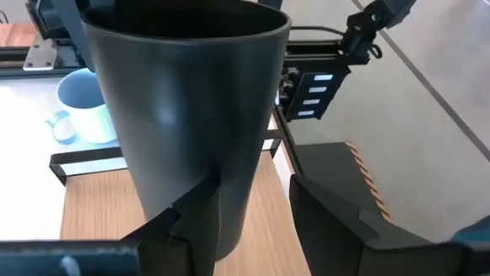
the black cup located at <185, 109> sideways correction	Left 2.5 centimeters
